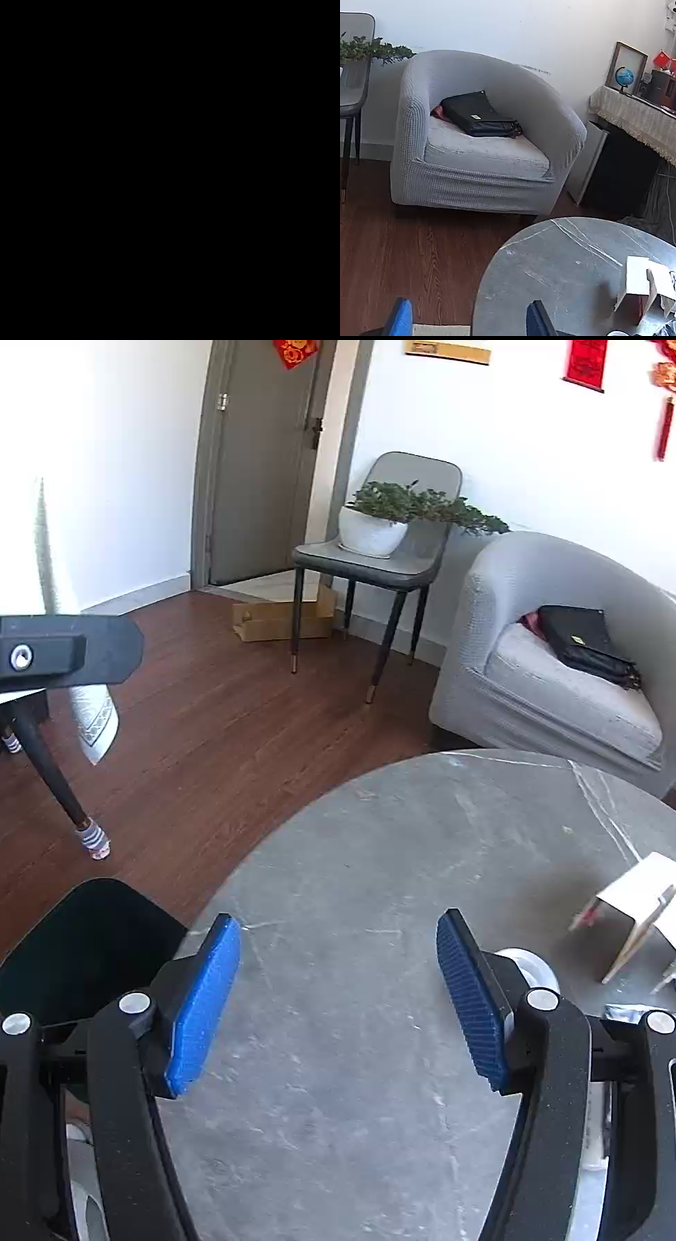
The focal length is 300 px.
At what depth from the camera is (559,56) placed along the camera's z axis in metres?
1.60

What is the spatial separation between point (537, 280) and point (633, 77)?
5.411 feet

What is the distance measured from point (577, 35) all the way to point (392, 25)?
97.4 centimetres

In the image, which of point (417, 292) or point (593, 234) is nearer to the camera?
point (593, 234)

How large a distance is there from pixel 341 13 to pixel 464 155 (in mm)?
1006

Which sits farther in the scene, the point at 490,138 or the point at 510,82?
the point at 510,82

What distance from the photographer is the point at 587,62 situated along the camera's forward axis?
1648mm

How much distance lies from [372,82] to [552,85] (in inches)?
37.93

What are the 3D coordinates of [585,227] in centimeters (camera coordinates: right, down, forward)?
(11.8, 8.6, 43.9)

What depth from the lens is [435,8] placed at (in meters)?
1.34

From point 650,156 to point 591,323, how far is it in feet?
5.28

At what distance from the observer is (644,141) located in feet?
4.36

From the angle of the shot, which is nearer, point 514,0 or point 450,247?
point 450,247

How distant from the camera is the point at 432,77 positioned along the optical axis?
122.4 cm

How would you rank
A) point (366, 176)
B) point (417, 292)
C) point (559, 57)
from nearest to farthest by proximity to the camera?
point (417, 292) < point (366, 176) < point (559, 57)

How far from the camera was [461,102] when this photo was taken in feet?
4.43

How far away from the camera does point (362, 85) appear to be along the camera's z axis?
4.110 ft

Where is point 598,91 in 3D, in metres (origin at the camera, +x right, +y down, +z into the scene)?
(0.543, -0.471, 1.721)

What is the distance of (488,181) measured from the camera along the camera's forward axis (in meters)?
1.10

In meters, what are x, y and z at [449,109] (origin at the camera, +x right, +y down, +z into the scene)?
(-0.250, -0.263, 1.299)

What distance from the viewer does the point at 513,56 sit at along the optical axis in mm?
1548

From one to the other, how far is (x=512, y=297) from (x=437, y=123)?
1047mm

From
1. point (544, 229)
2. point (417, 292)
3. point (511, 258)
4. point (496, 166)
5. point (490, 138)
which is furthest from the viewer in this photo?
point (490, 138)
